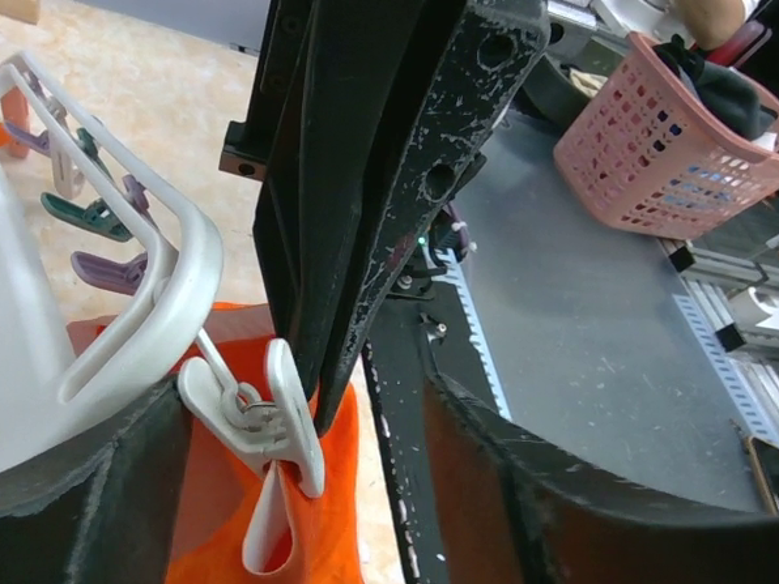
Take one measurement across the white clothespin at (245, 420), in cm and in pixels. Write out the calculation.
Real span ≈ 2.5 cm
Opposite edges: (212, 431), (305, 402)
Span in the image = sqrt((305 - 212)^2 + (431 - 402)^2) = 97 px
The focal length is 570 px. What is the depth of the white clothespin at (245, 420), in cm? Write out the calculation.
Distance = focal length * real span / span in the image = 570 * 2.5 / 97 = 14.7 cm
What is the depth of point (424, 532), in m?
0.392
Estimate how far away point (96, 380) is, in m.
0.135
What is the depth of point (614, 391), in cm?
55.9
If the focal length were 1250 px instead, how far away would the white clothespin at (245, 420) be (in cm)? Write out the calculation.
Distance = focal length * real span / span in the image = 1250 * 2.5 / 97 = 32.2 cm
